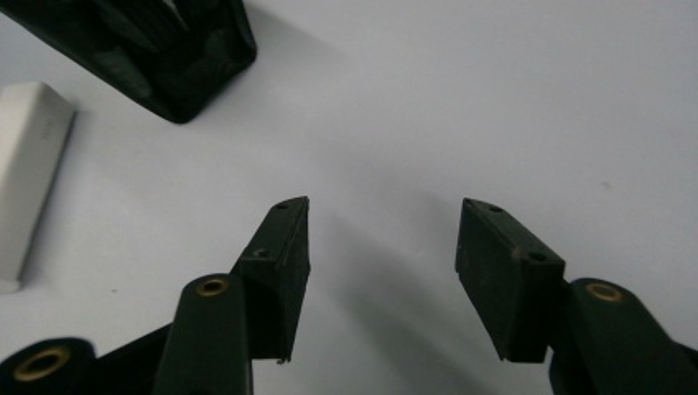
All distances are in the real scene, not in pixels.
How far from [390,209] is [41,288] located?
137mm

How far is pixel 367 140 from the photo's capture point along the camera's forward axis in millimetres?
150

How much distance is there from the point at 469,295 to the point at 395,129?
0.269 feet

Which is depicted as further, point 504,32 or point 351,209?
point 504,32

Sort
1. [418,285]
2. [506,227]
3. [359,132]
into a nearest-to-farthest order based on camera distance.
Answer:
[506,227] → [418,285] → [359,132]

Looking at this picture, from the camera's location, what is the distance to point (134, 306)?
13.0 cm

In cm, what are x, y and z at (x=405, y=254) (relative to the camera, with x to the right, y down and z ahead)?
(2.1, 2.1, 12.9)

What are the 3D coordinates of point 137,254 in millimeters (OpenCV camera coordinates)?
(-82, 22, 139)

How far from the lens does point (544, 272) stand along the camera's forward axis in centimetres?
6.6

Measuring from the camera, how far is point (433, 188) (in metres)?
0.138

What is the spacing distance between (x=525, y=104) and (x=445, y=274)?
0.267ft

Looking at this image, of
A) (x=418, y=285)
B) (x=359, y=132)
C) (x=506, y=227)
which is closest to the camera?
(x=506, y=227)

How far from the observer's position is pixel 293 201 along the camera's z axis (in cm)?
9.6

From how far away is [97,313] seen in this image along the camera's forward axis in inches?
5.13

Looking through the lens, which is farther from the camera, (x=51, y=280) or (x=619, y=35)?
(x=619, y=35)

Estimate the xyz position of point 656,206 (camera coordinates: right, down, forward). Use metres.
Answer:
(0.111, 0.003, 0.128)

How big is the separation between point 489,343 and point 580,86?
11.4cm

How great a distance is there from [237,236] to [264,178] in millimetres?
26

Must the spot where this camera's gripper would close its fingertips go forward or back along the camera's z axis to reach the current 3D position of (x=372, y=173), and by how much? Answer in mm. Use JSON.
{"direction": "forward", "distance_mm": 31}

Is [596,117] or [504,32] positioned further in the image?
[504,32]

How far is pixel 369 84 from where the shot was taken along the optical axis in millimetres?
162

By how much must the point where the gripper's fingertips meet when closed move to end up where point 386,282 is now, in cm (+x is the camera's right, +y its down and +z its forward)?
(0.4, 2.3, 1.3)

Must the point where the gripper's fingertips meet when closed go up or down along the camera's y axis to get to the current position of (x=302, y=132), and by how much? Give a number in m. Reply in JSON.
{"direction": "up", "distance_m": 0.034}

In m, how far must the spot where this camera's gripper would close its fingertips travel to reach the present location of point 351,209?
0.027

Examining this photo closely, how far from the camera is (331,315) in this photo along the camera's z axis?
123 mm

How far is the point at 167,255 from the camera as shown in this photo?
13.7 cm
